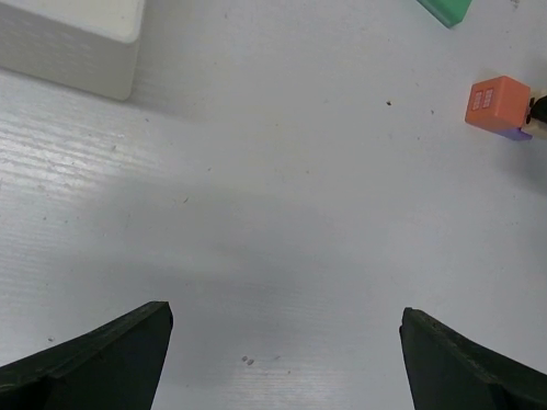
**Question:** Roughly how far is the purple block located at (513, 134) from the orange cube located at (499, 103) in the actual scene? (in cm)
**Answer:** roughly 4.6 centimetres

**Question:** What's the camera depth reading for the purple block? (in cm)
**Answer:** roughly 33.7 centimetres

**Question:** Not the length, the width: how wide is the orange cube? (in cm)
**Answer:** roughly 4.0 centimetres

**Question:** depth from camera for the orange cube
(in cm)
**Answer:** roughly 30.2 centimetres

